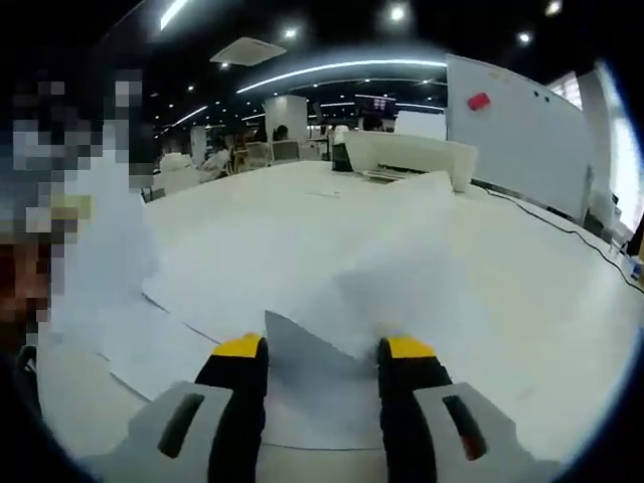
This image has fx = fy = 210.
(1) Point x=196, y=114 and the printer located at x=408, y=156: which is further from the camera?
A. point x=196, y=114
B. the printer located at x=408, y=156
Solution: A.
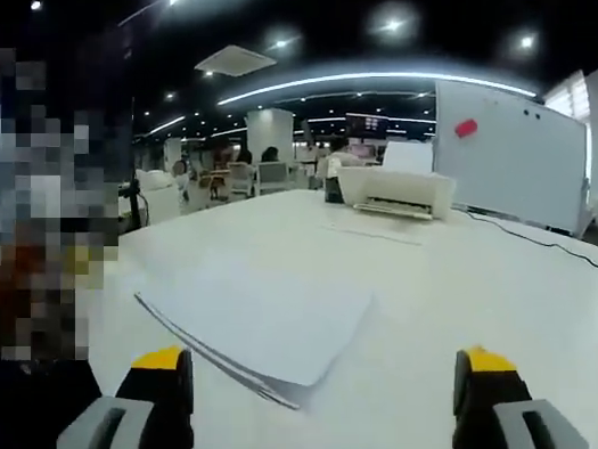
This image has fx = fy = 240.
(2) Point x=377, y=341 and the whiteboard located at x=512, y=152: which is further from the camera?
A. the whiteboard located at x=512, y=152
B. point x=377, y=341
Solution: A.
